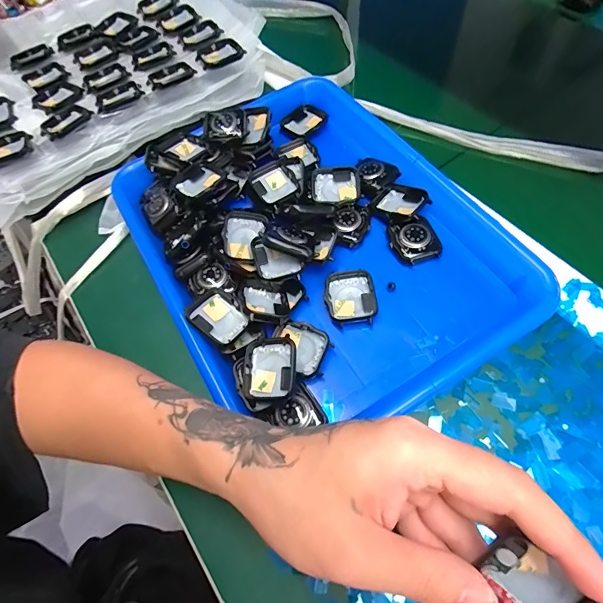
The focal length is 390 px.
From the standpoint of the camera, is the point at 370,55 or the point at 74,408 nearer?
the point at 74,408

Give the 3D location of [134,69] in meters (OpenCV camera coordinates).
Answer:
(-0.180, -0.250, 0.421)

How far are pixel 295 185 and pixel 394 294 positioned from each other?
13.4 cm

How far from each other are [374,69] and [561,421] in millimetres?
1381

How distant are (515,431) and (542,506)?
13.7 centimetres

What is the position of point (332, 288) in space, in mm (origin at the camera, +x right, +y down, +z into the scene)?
(25, -10, 316)

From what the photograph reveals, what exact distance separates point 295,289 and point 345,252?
0.191ft

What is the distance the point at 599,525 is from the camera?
0.231 m

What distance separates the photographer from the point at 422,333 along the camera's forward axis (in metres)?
0.296

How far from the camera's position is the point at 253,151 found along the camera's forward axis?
0.375 meters

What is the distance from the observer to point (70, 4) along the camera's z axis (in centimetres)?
48.8

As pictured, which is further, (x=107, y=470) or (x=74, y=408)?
(x=107, y=470)

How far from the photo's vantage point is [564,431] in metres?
0.256

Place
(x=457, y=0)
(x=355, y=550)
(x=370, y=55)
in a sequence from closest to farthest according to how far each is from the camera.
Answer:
(x=355, y=550) < (x=370, y=55) < (x=457, y=0)

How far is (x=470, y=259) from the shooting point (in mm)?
314

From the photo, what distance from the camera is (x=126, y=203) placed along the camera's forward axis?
1.213 ft

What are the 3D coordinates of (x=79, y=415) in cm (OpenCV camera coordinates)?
(-13.6, 7.0, 23.9)

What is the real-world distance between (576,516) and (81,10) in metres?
0.694

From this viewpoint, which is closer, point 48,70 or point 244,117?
point 244,117

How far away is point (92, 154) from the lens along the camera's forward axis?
38.8 centimetres

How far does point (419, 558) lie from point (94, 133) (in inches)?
17.15

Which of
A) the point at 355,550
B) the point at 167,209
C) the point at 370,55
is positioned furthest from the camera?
the point at 370,55

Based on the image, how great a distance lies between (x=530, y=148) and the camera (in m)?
0.367
